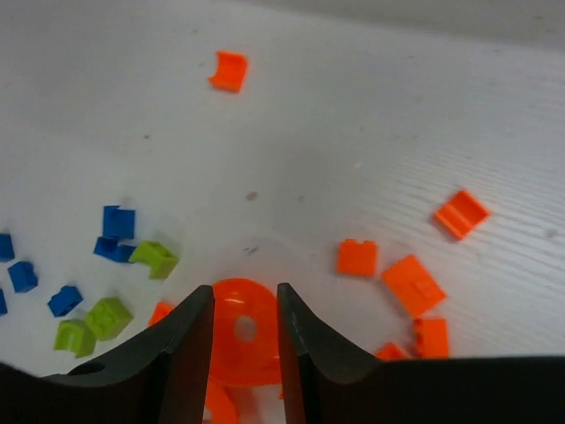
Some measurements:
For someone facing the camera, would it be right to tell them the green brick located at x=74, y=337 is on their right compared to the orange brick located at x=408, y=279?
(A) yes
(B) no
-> A
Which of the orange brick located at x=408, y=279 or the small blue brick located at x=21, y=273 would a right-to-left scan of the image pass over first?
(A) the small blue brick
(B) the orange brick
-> B
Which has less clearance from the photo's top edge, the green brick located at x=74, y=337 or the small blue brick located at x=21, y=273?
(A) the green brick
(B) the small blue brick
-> B
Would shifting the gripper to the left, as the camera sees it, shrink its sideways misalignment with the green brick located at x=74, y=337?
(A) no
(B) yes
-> B
